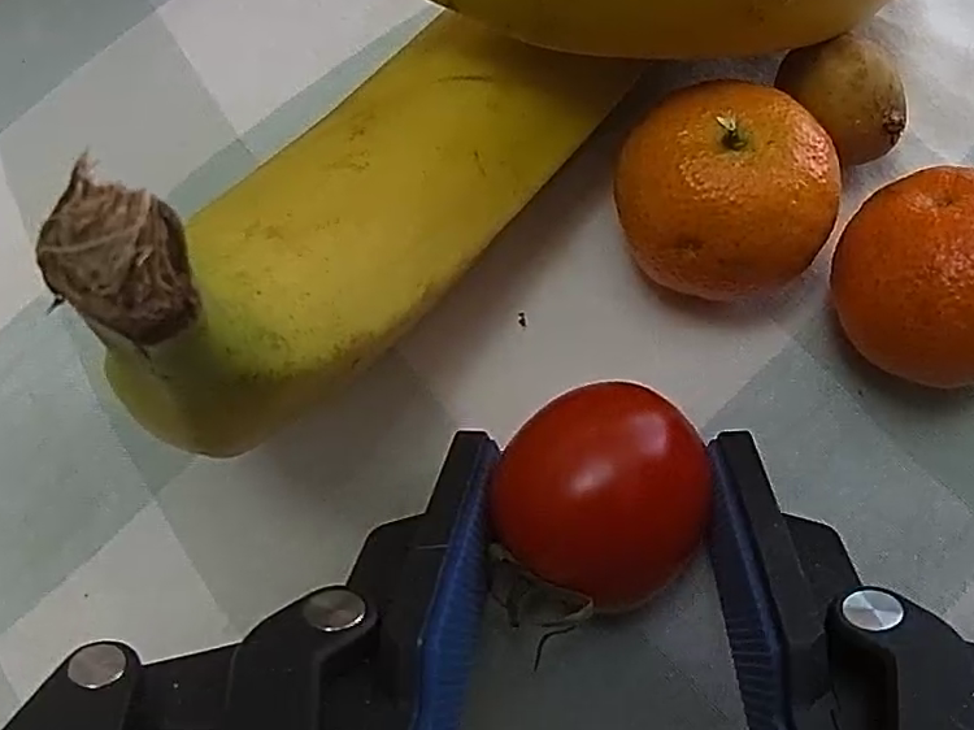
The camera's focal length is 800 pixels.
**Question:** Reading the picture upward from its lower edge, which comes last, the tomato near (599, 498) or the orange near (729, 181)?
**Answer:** the orange

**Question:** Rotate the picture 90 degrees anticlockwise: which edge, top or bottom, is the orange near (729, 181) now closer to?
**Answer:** top

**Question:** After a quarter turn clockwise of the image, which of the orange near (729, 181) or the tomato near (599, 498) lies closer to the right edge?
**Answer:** the orange

